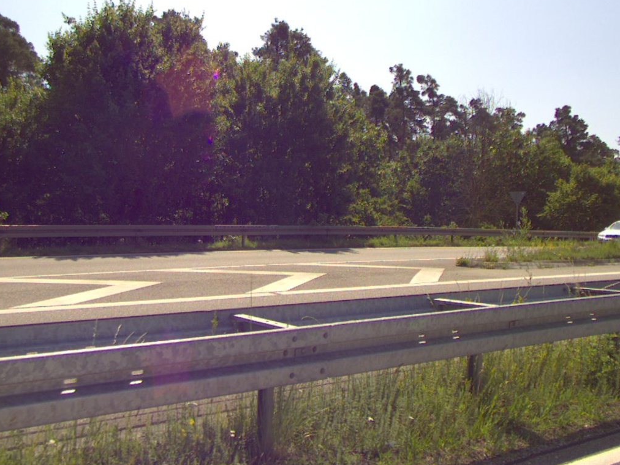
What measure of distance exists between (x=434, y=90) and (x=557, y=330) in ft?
254

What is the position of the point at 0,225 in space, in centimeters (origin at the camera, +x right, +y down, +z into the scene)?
(-789, -15, 1439)

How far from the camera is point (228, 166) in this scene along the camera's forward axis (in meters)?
26.0

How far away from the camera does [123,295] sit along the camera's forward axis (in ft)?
28.6

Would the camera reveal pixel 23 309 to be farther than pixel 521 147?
No

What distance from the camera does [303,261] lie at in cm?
1458

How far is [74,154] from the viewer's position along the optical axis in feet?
62.5

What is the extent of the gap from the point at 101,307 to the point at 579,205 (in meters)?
45.3

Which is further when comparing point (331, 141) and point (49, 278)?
point (331, 141)

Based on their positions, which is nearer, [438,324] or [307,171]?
[438,324]

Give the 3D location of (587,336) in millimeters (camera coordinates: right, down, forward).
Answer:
(2384, 864, 5874)

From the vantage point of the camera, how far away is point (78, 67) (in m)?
19.6

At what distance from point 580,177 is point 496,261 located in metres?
36.1

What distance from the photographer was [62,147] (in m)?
21.4

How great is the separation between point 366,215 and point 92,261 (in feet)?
57.7

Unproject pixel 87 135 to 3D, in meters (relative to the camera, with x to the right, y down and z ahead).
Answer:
(-7.38, -3.10, 19.04)

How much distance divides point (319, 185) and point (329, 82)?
4.54m

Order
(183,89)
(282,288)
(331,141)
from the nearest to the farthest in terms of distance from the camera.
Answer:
(282,288)
(183,89)
(331,141)

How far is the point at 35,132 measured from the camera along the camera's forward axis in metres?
19.4

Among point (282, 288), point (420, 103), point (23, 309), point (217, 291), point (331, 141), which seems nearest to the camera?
point (23, 309)

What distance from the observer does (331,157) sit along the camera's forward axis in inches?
1063

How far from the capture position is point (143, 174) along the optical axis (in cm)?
2097

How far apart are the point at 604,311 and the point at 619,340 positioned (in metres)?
0.61
